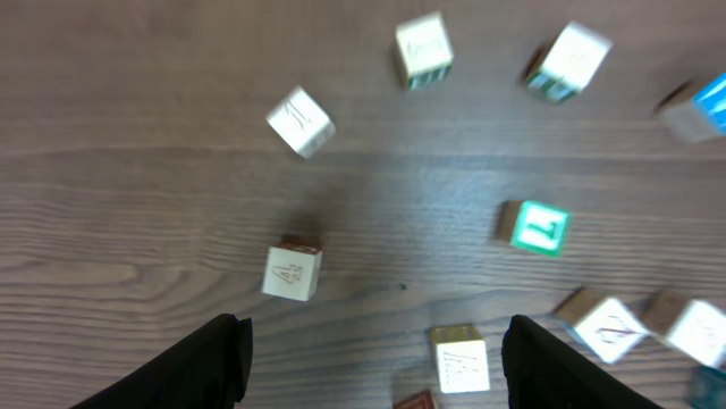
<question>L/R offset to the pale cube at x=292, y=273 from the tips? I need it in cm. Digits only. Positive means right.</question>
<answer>-4.5</answer>
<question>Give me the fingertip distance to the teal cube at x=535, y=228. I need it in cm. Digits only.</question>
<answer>16.7</answer>
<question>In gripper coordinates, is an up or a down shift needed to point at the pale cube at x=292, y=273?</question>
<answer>down</answer>
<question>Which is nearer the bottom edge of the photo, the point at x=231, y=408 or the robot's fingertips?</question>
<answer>the point at x=231, y=408</answer>
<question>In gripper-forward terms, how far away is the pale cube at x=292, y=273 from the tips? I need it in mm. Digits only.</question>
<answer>119</answer>
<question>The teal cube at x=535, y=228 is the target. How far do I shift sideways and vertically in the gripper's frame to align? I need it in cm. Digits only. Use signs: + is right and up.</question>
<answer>[10.5, -3.9]</answer>
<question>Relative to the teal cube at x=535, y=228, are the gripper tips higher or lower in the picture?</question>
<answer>lower</answer>
